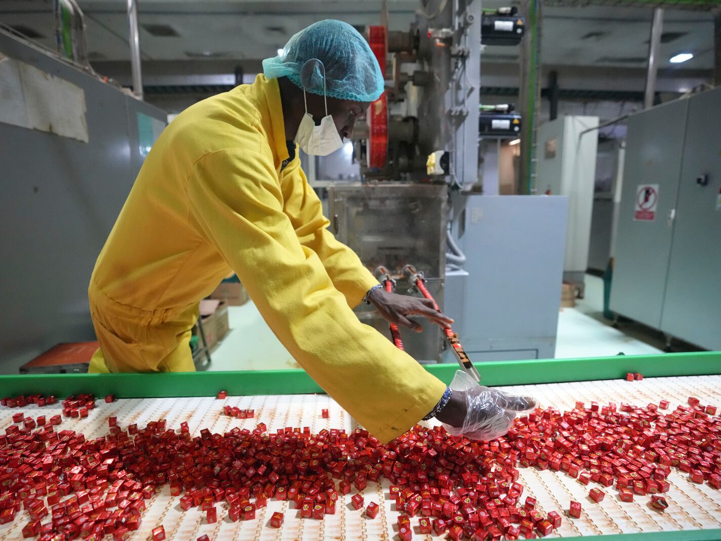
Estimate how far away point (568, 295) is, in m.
5.691
